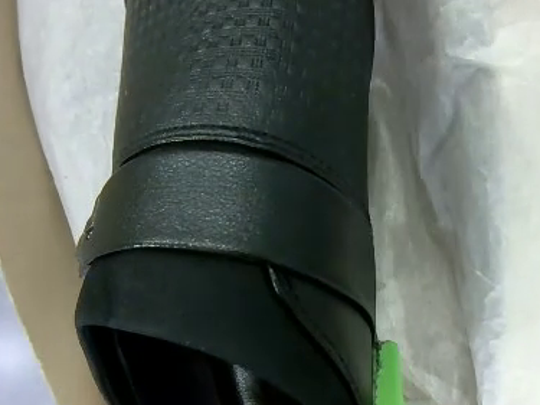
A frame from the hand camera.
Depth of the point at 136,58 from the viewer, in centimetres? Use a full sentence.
The range from the camera to the point at 136,58 is 11.8 centimetres.
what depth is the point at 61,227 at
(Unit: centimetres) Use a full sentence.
In camera coordinates, the point at 61,227 has a depth of 26.3 centimetres.
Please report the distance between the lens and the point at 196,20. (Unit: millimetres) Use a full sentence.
The point at 196,20 is at a depth of 110 millimetres.
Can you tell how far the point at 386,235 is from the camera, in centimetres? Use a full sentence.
From where the picture was taken, the point at 386,235 is about 20.3 centimetres away.
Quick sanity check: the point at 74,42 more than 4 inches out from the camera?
Yes
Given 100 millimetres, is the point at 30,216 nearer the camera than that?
No
